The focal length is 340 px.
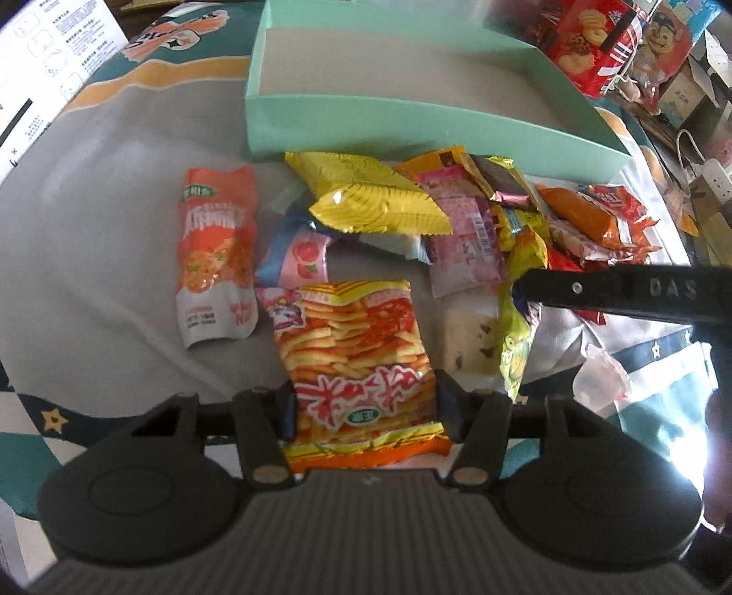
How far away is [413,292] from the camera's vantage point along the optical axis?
204mm

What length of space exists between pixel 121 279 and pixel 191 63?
270 mm

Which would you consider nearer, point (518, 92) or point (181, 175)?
point (181, 175)

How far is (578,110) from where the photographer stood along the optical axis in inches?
12.86

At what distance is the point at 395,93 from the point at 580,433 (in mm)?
326

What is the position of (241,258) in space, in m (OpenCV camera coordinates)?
(-0.074, -0.020, 0.187)

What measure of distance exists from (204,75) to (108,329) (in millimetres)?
270

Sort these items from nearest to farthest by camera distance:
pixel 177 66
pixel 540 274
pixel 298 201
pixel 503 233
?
1. pixel 540 274
2. pixel 298 201
3. pixel 503 233
4. pixel 177 66

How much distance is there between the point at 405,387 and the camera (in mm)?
136

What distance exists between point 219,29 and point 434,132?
0.355 meters

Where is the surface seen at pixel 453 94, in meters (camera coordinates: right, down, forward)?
(0.093, -0.219, 0.320)

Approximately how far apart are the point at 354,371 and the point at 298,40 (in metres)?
0.386

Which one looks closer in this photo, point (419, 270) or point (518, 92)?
point (419, 270)

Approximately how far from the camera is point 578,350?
0.688 ft

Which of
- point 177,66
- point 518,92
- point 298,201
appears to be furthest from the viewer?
point 518,92

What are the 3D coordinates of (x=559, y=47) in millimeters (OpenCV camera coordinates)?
(319, -412, 389)

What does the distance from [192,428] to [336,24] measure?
1.431 ft

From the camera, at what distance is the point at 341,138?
22.3cm

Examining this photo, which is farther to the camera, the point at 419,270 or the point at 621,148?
the point at 621,148

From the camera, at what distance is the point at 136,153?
0.686 ft

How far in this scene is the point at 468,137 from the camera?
0.784ft

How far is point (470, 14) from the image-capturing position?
36.4 centimetres

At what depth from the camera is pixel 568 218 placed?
0.247m
